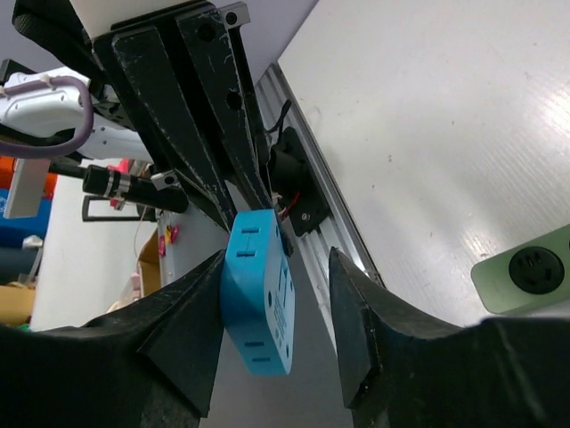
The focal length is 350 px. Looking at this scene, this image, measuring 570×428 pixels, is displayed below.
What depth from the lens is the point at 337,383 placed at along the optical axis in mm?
424

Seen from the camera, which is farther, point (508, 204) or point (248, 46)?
point (248, 46)

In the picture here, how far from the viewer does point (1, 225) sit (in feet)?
7.110

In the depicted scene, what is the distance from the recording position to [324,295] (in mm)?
470

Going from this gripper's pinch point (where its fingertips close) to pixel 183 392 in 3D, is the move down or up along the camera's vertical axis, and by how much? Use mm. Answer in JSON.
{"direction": "down", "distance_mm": 24}

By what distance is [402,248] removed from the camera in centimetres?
39.8

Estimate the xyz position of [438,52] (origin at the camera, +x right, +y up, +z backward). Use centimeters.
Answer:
(17.7, 19.3, -41.9)

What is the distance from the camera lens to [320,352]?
1.493 ft

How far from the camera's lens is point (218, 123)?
6.73 inches

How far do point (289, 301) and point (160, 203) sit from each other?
2.488 ft

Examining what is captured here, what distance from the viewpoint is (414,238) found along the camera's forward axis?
1.275 feet

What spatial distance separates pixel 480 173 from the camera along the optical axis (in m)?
0.348

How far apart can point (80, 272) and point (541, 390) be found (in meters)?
2.511

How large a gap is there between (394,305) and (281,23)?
2.310ft

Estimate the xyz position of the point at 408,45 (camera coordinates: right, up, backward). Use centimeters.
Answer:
(15.3, 21.9, -45.7)

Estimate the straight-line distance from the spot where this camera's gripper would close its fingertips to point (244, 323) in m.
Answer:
0.035

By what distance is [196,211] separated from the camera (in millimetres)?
847

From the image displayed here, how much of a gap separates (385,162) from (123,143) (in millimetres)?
343

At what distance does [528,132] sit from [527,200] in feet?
0.213

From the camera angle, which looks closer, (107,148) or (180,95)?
(180,95)

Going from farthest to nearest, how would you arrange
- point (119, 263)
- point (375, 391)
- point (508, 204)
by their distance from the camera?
1. point (119, 263)
2. point (508, 204)
3. point (375, 391)

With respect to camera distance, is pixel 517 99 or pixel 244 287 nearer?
pixel 244 287

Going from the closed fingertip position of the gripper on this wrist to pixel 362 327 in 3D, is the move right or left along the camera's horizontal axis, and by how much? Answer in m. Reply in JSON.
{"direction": "right", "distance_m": 0.020}

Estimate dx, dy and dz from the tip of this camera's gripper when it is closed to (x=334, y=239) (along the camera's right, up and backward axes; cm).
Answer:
(6.3, -1.8, -32.8)

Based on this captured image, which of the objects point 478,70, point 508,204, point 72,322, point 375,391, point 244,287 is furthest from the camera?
point 72,322

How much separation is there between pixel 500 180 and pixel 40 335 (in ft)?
1.224

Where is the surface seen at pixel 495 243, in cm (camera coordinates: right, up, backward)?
(18.9, -2.9, -32.3)
